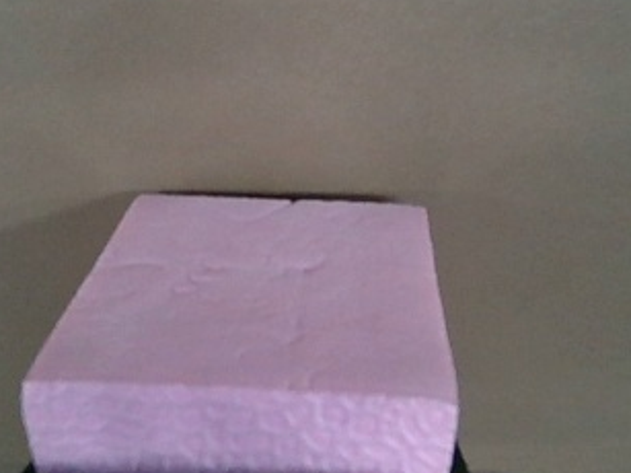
viewer distance to the spot at pixel <247, 467>	4 inches
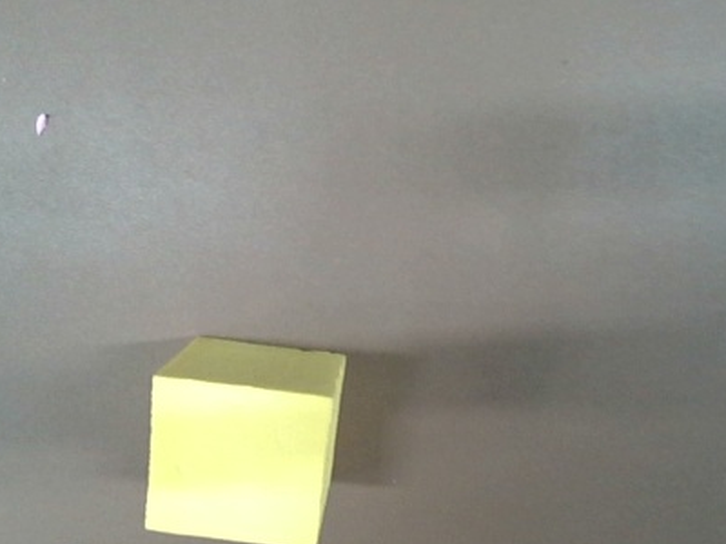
viewer distance to the spot at pixel <349, 245>	11 inches
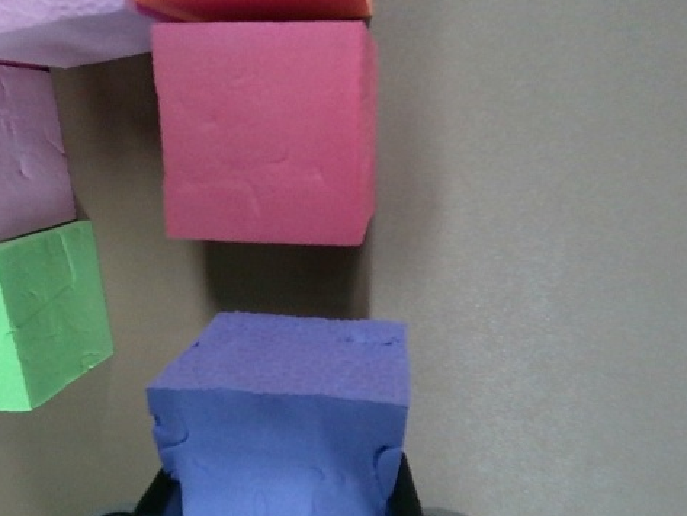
viewer distance to the spot at pixel <562, 435>	9 inches
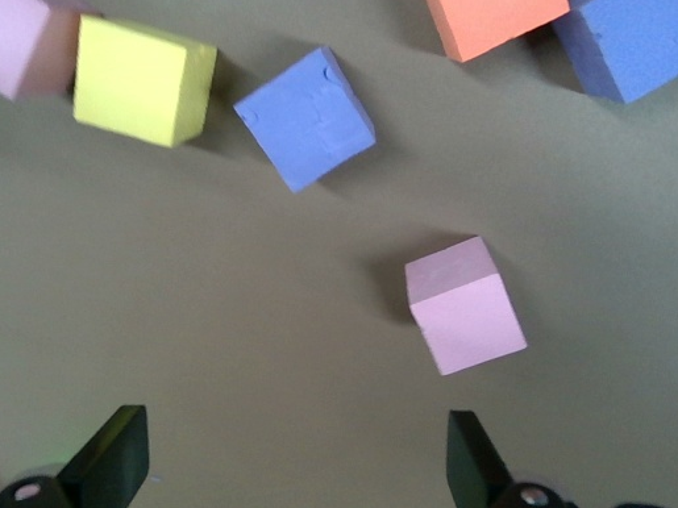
viewer distance to the spot at pixel <237, 178>	15 inches
